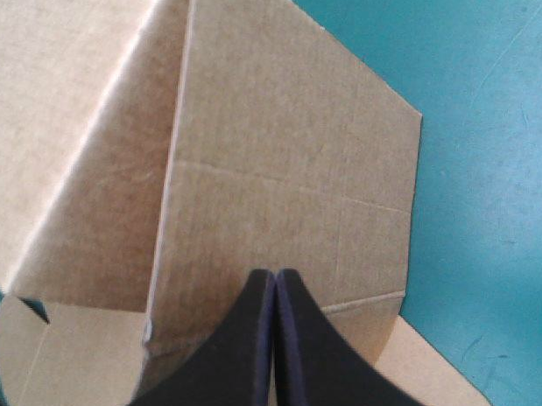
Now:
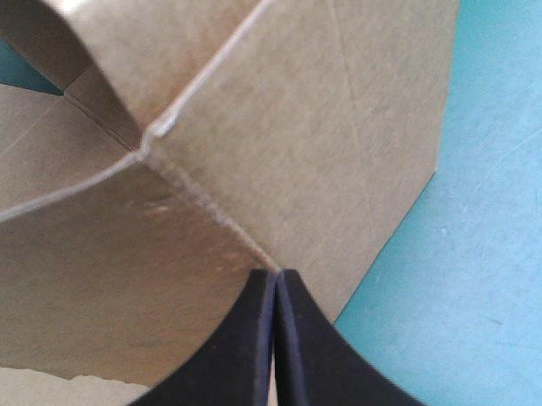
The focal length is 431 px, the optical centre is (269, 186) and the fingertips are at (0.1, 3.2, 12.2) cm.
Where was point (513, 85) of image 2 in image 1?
[477, 0]
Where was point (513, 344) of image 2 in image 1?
[528, 258]
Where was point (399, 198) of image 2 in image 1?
[396, 168]
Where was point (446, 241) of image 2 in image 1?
[447, 181]
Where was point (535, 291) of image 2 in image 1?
[539, 205]
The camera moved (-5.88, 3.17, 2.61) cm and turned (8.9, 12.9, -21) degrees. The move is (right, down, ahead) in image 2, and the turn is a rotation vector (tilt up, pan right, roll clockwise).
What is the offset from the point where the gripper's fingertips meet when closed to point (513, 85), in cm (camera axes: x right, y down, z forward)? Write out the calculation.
Match in image 1: (477, 0)
Lens distortion: small
Corrected for the turn = (477, 0) rotated by (-8.9, -12.9, 21) degrees = (397, 145)
Parallax in x = 397 - 513 = -116 px
Pixels from centre = 397 - 269 = 128 px
Depth = (focal length * move right - pixels from centre * move ahead) / parallax = (431 * (-5.88) - 128 * 2.61) / (-116) = (-2534.28 - 334.08) / (-116) = -2868.36 / (-116) = 24.7 cm
Right of the camera: about 13.8 cm
Down from the camera: about -5.8 cm
Offset = (right, down, depth) - fingertips = (13.8, -5.8, 24.7) - (0.1, 3.2, 12.2) = (13.7, -9.0, 12.5) cm
Is that point where the fingertips would close? no
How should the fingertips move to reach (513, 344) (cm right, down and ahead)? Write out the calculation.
Match in image 1: (528, 258)
Lens distortion: small
Corrected for the turn = (528, 258) rotated by (-8.9, -12.9, 21) degrees = (370, 387)
Parallax in x = 370 - 513 = -143 px
Pixels from centre = 370 - 269 = 101 px
Depth = (focal length * move right - pixels from centre * move ahead) / parallax = (431 * (-5.88) - 101 * 2.61) / (-143) = (-2534.28 - 263.61) / (-143) = -2797.89 / (-143) = 19.6 cm
Right of the camera: about 11.0 cm
Down from the camera: about 7.0 cm
Offset = (right, down, depth) - fingertips = (11.0, 7.0, 19.6) - (0.1, 3.2, 12.2) = (10.9, 3.8, 7.4) cm
Is that point where the fingertips would close? no
